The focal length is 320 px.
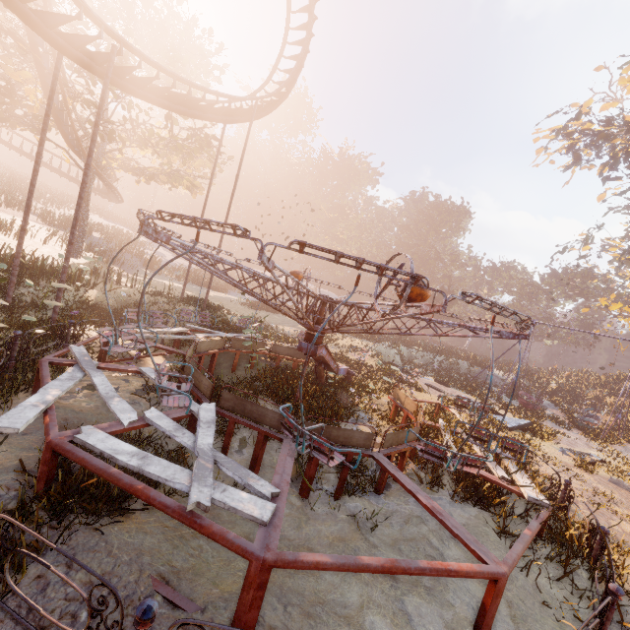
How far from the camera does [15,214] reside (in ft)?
85.2

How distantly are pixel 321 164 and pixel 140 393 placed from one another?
229 feet

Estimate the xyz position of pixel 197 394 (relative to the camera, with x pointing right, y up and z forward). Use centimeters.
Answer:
(-253, -170, 676)

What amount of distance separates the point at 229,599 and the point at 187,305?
16.3 m

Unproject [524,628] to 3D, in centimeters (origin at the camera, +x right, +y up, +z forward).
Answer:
(289, -433, 435)

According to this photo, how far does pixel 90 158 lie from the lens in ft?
34.4

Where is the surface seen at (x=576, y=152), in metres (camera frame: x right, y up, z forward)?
(21.90, 13.65, 26.39)

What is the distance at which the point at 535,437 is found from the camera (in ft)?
44.2

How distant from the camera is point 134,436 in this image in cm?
661

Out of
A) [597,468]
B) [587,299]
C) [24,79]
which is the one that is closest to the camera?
[597,468]

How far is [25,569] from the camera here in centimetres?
328

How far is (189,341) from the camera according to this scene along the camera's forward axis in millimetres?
13336

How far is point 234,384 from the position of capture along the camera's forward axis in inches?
378

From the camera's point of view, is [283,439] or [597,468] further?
[597,468]

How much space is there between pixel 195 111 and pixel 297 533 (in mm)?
17378

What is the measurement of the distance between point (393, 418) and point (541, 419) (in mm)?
15686

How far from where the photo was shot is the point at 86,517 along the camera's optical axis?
4195mm

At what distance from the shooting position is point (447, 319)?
48.3 m

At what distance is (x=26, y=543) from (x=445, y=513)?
5.46 metres

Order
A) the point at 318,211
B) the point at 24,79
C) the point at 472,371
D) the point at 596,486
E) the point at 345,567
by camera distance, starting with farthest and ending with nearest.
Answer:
the point at 318,211 → the point at 472,371 → the point at 24,79 → the point at 596,486 → the point at 345,567

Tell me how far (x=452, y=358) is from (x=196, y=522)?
32693 mm

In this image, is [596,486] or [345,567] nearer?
[345,567]
